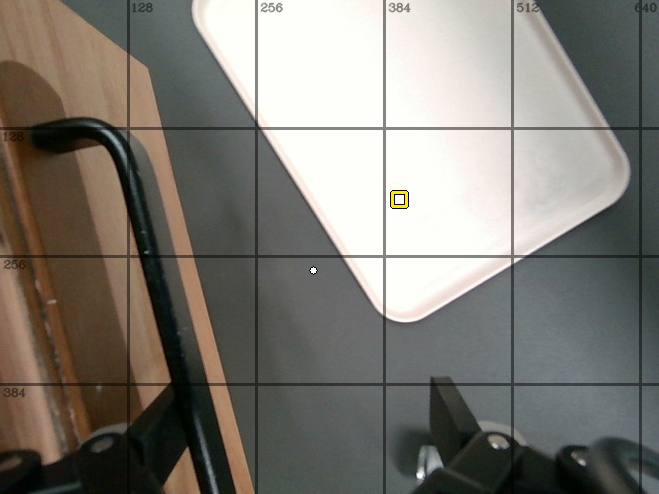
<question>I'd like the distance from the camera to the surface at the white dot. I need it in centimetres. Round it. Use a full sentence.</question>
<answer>The depth of the surface at the white dot is 40 cm.</answer>
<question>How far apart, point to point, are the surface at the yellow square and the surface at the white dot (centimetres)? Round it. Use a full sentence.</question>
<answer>Measured in 3D, the distance from the surface at the yellow square to the surface at the white dot is 11 cm.</answer>
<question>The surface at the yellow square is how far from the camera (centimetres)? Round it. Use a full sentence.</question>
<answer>From where the picture was taken, the surface at the yellow square is about 38 cm away.</answer>
